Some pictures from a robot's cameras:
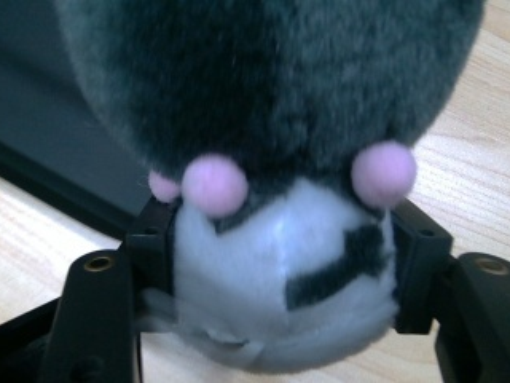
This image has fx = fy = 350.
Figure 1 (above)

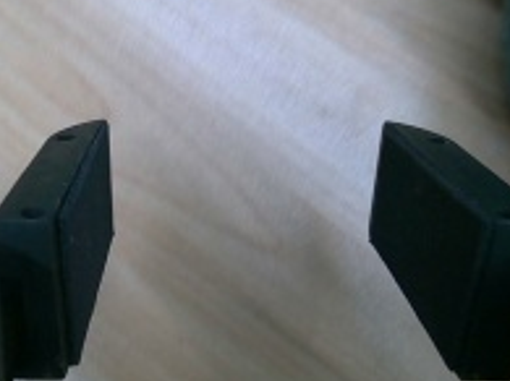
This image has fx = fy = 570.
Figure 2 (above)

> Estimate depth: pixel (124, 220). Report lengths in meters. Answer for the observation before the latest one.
The depth of pixel (124, 220) is 0.183 m.
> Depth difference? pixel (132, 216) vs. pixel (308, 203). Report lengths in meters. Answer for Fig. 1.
The additional distance from the camera to pixel (132, 216), beyond pixel (308, 203), is 0.118 m.
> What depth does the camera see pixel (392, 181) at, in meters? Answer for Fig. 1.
Pixel (392, 181) has a depth from the camera of 0.066 m.
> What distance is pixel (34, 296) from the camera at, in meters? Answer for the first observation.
In camera coordinates, pixel (34, 296) has a depth of 0.185 m.
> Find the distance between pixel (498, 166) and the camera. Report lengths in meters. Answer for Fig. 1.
The photo places pixel (498, 166) at a depth of 0.186 m.
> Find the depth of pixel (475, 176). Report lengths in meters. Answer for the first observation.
Relative to the camera, pixel (475, 176) sits at a depth of 0.185 m.
